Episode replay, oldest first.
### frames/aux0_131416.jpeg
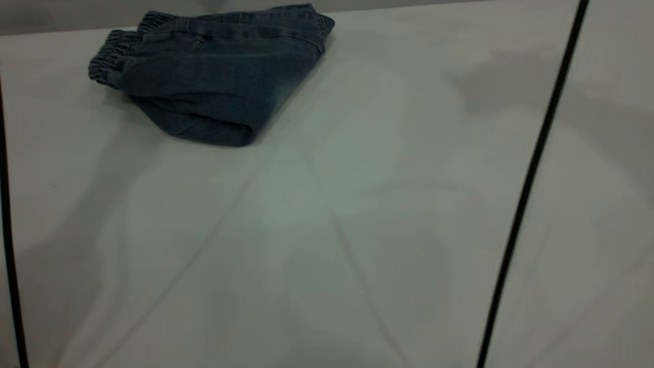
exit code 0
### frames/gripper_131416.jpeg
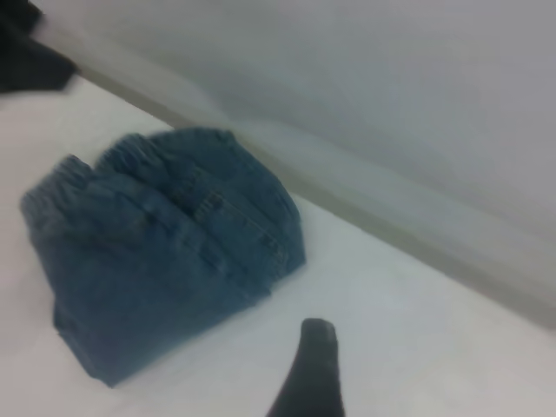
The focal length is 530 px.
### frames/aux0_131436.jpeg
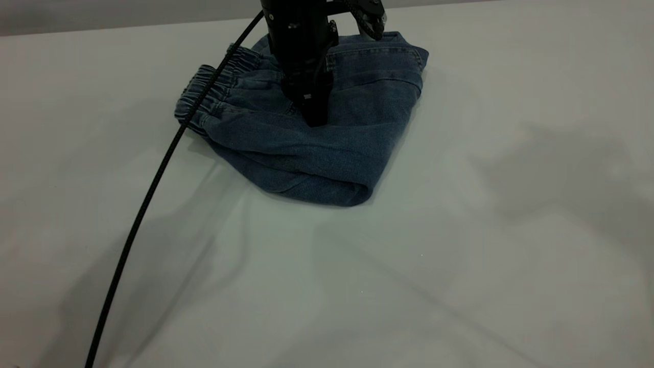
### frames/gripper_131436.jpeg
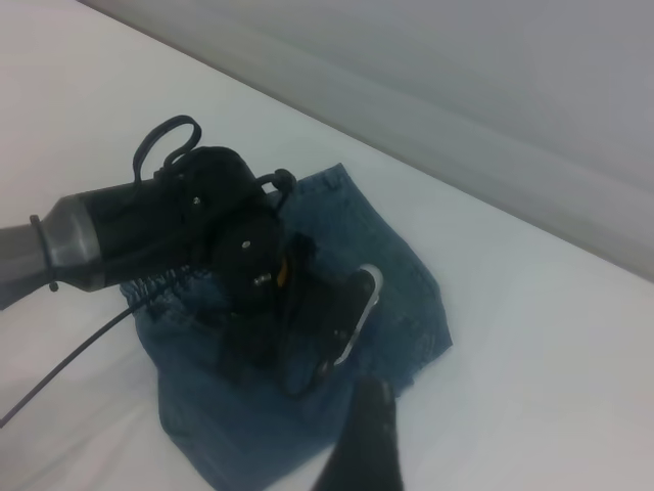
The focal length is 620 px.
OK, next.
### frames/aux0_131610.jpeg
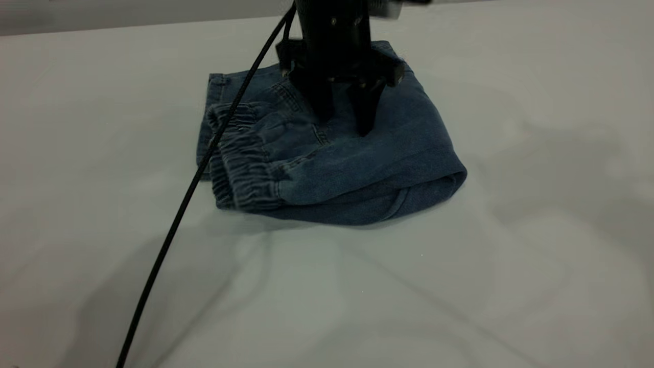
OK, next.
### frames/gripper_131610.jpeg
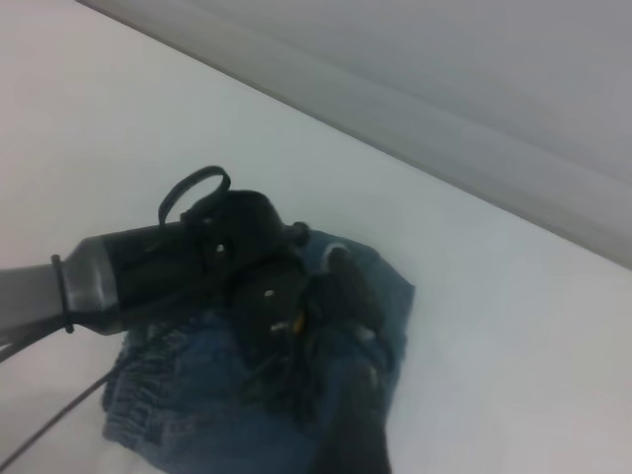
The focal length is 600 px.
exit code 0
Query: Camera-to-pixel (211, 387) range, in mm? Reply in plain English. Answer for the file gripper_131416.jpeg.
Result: Around 565 mm.
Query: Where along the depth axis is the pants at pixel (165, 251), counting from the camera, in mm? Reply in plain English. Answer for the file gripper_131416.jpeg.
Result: I'd estimate 610 mm.
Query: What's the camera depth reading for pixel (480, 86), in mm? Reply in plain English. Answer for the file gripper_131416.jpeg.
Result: That's 437 mm.
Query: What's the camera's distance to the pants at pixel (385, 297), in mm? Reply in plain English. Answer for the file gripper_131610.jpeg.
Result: 625 mm.
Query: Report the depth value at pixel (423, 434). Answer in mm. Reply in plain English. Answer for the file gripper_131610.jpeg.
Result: 591 mm.
